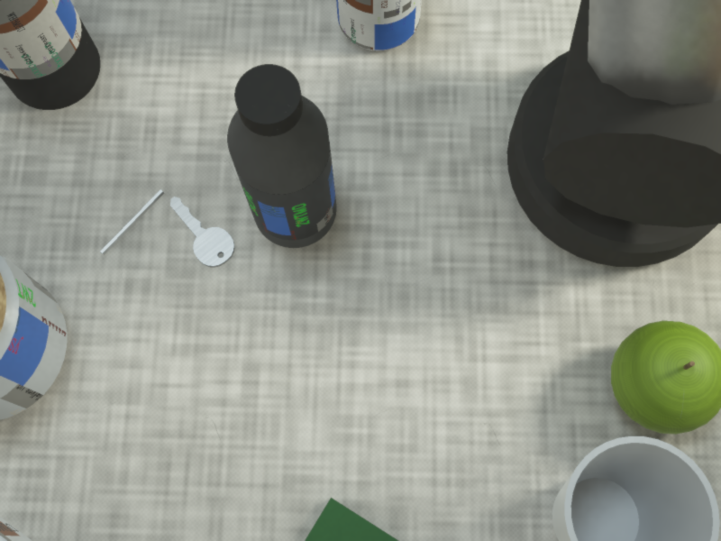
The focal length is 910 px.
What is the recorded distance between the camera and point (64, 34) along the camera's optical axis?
1.708 ft

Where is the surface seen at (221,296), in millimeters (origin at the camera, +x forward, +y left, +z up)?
(536, 82, -15)

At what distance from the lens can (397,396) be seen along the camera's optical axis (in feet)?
1.699

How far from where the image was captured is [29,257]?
0.545 meters

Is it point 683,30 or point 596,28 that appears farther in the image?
point 596,28

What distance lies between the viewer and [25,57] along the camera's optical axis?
1.681ft

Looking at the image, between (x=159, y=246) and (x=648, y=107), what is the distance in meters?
0.291

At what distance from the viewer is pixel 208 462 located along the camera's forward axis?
0.509 metres

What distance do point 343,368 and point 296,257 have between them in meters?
0.073

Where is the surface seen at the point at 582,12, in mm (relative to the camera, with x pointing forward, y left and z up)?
(467, -114, 132)

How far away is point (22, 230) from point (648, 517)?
1.294 ft

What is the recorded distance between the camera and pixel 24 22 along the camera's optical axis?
0.487 m

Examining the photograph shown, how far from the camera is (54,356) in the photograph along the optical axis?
1.660ft

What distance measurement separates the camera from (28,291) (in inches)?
18.65

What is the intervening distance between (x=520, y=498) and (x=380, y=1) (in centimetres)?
29.1

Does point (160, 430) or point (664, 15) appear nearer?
point (664, 15)

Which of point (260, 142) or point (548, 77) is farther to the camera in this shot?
point (548, 77)
